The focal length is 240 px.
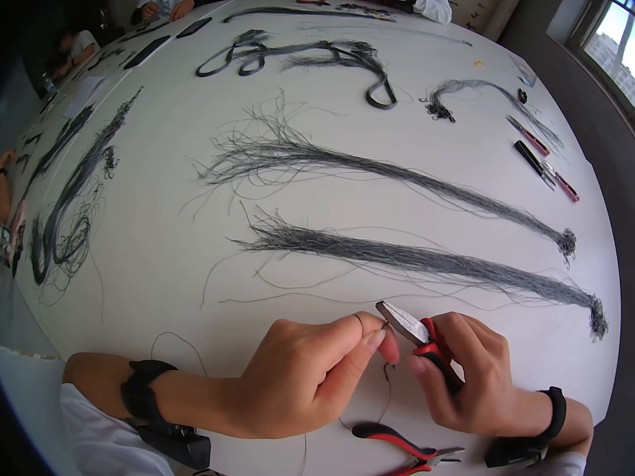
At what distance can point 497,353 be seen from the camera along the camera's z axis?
4.37 inches

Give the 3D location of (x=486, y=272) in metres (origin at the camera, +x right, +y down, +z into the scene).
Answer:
(0.165, 0.034, 0.198)

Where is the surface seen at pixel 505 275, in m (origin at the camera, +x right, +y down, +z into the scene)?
(0.194, 0.039, 0.196)

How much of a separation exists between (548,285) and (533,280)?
1.28 inches

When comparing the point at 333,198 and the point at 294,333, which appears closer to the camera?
the point at 294,333

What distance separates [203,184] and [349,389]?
0.230 meters

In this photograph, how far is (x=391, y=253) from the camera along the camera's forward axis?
0.205 metres

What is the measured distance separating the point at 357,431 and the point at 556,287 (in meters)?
0.287

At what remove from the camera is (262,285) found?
20.0 cm

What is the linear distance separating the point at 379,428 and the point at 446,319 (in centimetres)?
11.3

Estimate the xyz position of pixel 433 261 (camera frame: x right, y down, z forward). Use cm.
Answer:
(10.5, 2.2, 20.4)

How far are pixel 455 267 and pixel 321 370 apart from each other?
0.165 metres

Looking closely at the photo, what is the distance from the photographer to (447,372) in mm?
124

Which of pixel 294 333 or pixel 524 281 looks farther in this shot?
pixel 524 281

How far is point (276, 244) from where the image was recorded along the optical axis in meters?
0.210

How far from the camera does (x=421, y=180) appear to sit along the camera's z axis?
0.234 m

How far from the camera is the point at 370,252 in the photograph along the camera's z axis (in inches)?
8.10

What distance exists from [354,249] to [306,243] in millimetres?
41

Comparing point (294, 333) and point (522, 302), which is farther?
point (522, 302)

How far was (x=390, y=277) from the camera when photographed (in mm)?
201

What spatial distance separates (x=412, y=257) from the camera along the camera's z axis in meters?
0.205
